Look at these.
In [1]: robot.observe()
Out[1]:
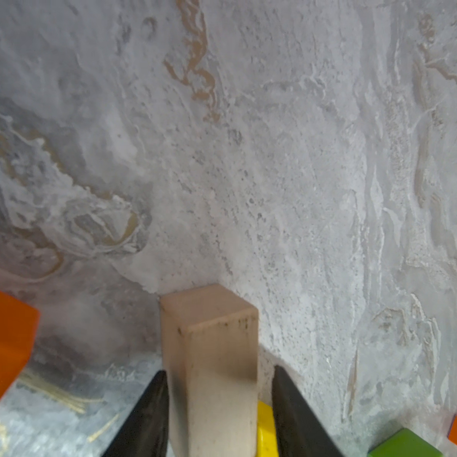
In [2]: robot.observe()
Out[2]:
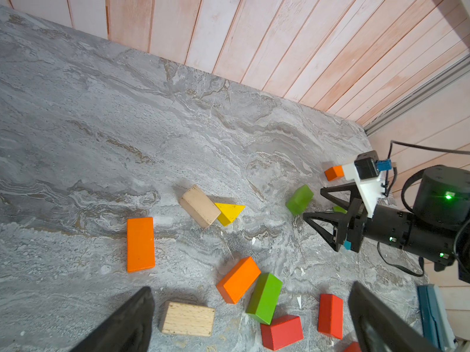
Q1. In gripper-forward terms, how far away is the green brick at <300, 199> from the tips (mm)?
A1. 281 millimeters

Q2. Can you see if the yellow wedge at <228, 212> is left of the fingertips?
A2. yes

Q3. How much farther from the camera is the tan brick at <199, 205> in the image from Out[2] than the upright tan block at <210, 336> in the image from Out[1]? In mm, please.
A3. 211 millimeters

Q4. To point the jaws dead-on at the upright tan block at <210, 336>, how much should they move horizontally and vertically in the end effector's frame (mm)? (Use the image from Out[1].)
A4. 3 millimeters to the left and 22 millimeters up

